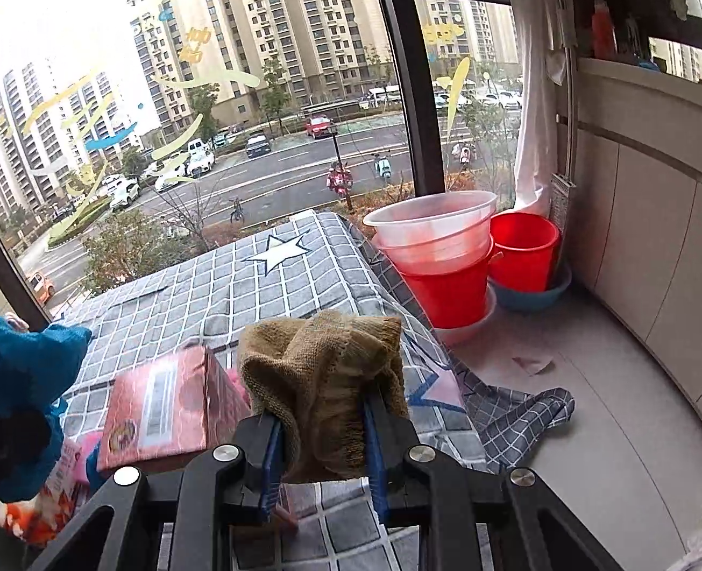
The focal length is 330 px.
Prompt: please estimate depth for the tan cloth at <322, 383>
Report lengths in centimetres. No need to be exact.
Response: About 10 centimetres from the camera.

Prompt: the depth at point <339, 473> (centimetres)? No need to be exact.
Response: 10 centimetres from the camera.

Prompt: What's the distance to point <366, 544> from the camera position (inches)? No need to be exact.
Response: Point <366, 544> sits about 7 inches away.

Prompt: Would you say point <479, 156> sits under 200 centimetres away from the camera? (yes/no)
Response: Yes.

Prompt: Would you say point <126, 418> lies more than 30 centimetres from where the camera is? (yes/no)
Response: No.

